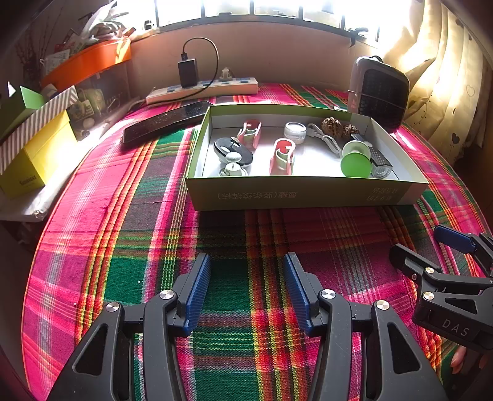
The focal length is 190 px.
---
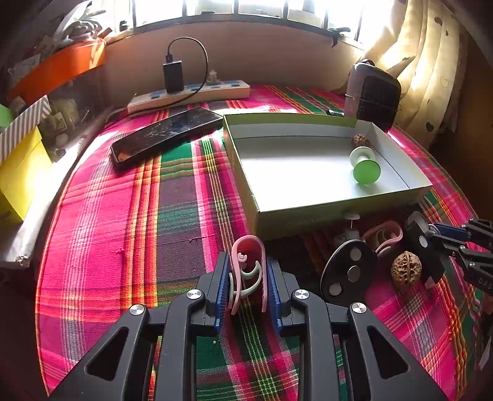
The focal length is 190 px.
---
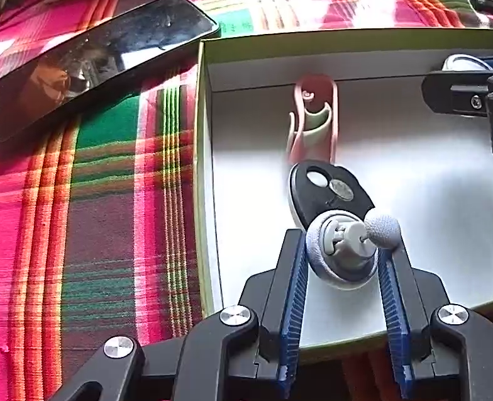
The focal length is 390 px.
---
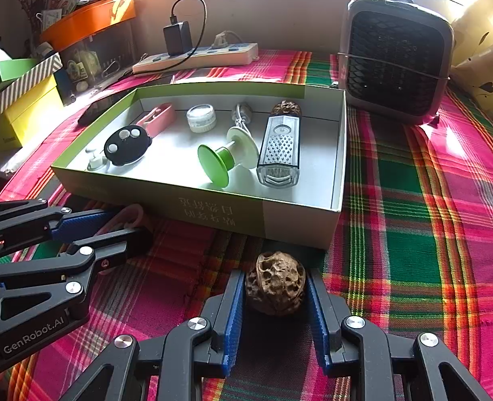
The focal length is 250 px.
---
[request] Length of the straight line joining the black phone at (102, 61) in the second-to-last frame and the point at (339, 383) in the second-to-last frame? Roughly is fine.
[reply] 22 cm
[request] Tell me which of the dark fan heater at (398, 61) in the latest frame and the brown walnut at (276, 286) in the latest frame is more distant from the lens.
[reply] the dark fan heater
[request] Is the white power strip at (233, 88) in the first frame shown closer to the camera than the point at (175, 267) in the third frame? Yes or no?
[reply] no
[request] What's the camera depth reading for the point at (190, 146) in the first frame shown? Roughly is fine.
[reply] 22 cm
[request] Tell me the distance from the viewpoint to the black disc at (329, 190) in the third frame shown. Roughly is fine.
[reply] 15 cm
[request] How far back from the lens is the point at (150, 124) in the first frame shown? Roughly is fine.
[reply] 25 cm
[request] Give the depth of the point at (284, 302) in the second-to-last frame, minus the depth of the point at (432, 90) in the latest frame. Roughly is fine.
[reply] -8 cm
